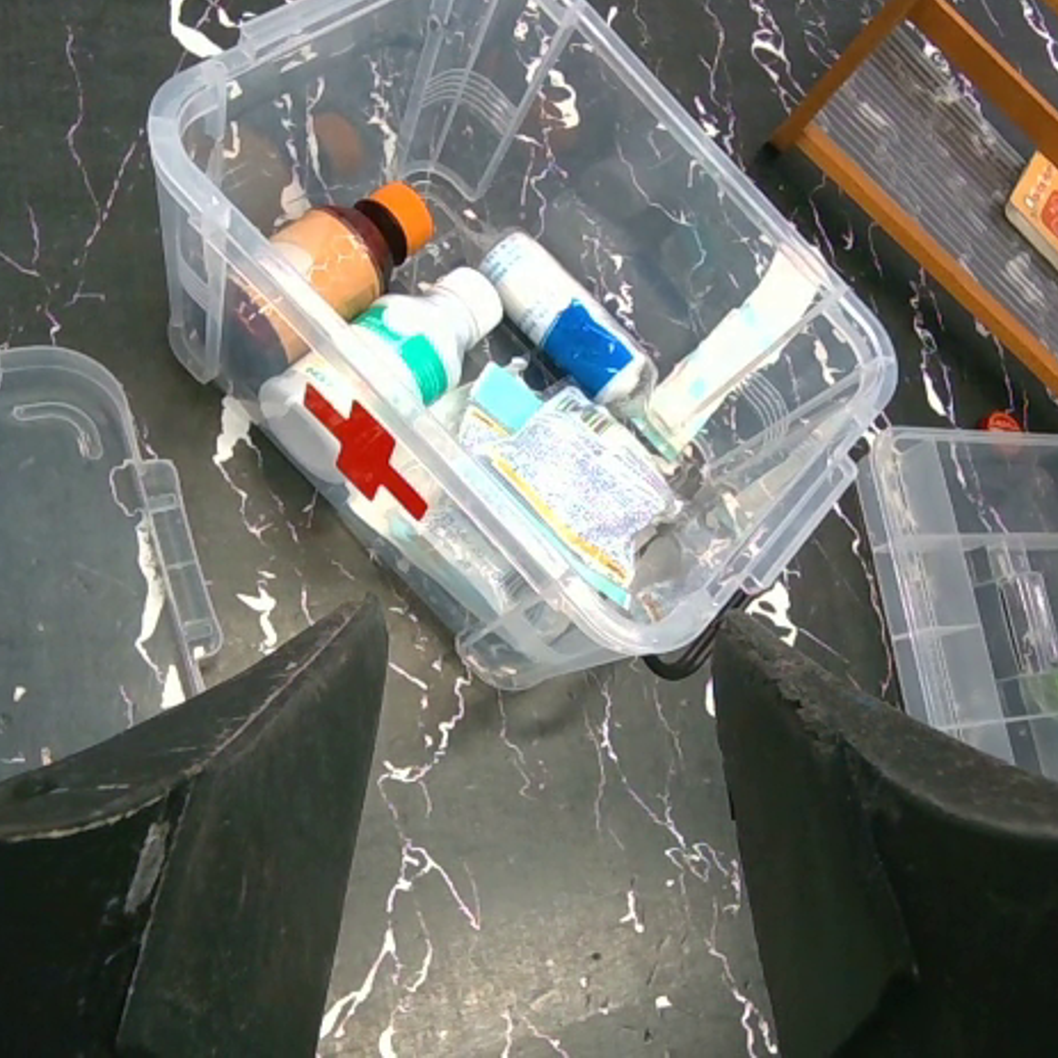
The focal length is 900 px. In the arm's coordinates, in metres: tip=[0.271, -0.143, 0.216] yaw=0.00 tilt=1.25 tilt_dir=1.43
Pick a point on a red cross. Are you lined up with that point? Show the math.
Red cross: at (366, 446)
Where the gripper would land, going straight down: (336, 744)
Gap right in the image ~ -0.010 m (measured in the arm's xy plane; from this camera angle, the point appears right of the landing spot)
Gap up in the image ~ 0.087 m
Image right, in the arm's axes = (cos(yaw), sin(yaw)) = (cos(0.00), sin(0.00)) = (1.000, 0.000)
Image up, in the arm's axes = (-sin(yaw), cos(yaw)) = (0.000, 1.000)
Move = gap right * image right + gap up * image up = -0.010 * (1.000, 0.000) + 0.087 * (0.000, 1.000) = (-0.010, 0.087) m
New position = tip + move = (0.271, -0.143) + (-0.010, 0.087) = (0.261, -0.056) m
Length of the move = sqrt((-0.010)**2 + 0.087**2) = 0.088 m
Lined up (within 0.02 m)? 0.088 >= 0.02, so no
